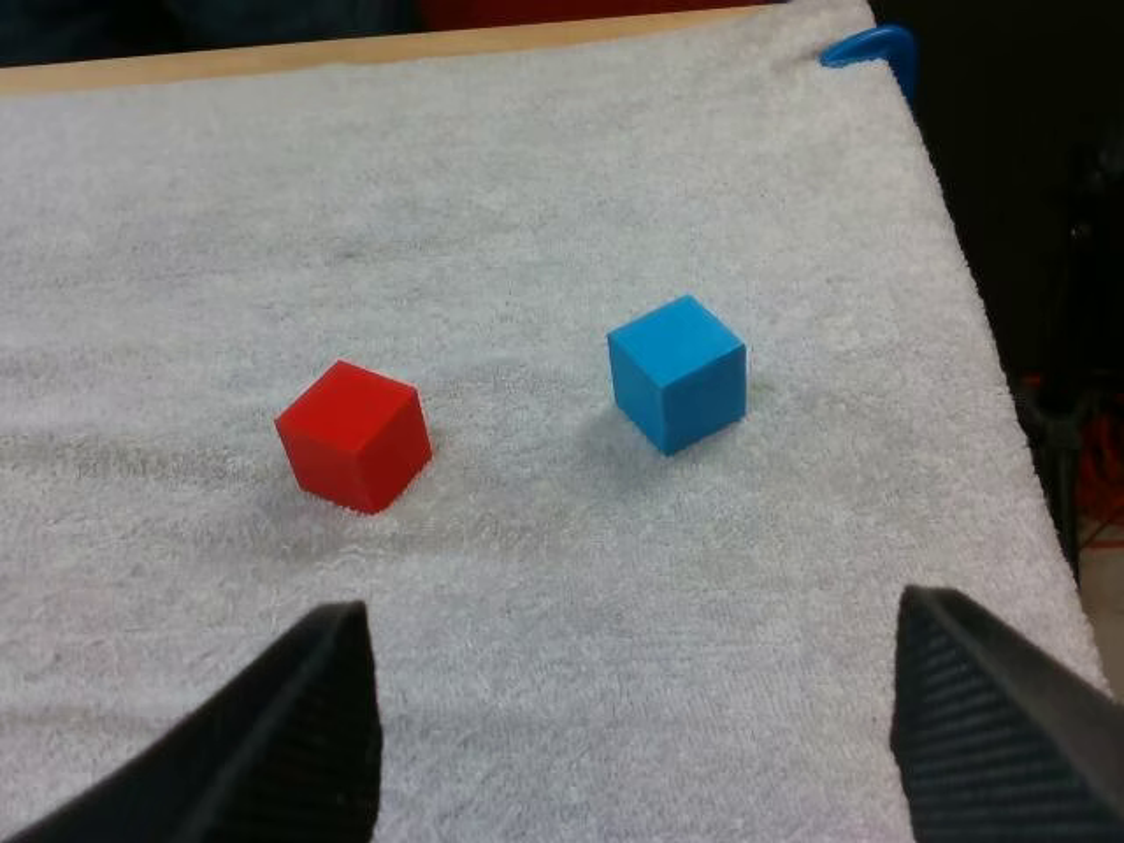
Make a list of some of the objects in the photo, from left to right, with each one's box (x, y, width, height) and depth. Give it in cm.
- white towel: [0, 0, 1101, 843]; 37.0 cm
- red cube: [276, 360, 156, 153]; 39.1 cm
- blue cube: [608, 295, 138, 160]; 39.9 cm
- blue clamp: [820, 25, 99, 79]; 62.0 cm

